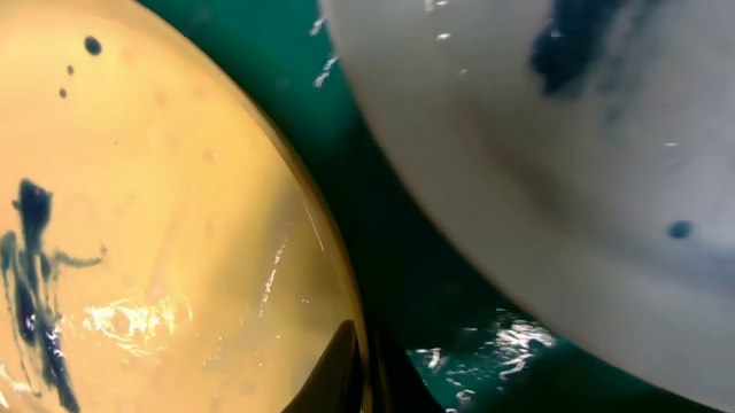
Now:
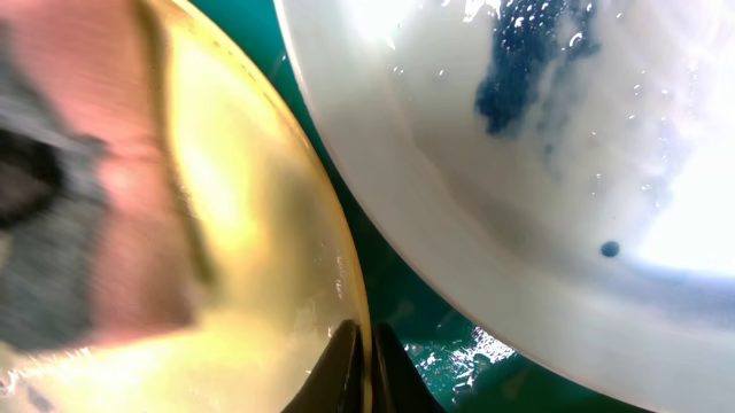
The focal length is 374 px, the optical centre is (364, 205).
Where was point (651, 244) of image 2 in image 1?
[731, 226]
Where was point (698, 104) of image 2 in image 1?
out of view
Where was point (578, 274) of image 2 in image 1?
[638, 258]
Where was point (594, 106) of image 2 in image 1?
[675, 61]
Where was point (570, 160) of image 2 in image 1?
[638, 126]
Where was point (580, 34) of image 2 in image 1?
out of view
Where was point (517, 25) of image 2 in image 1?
out of view
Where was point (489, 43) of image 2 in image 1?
out of view
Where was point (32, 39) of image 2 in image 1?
out of view
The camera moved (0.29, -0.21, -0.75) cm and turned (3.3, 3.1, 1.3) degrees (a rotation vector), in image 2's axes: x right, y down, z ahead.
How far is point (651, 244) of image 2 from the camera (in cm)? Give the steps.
In image 1: (731, 226)
Lens distortion: small
Without the rotation = (731, 226) rotated by (-3.3, -3.1, -1.3) degrees = (695, 238)
Parallax in x = 695 - 651 = 44 px
Pixels from centre = 695 - 364 = 331 px
Depth = (focal length * move right - pixels from centre * move ahead) / parallax = (374 * 0.29 - 331 * (-0.75)) / 44 = (108.46 - (-248.25)) / 44 = 356.71 / 44 = 8.1 cm
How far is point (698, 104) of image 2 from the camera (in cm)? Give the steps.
In image 1: out of view, so can't triangulate
Depth: about 7.4 cm
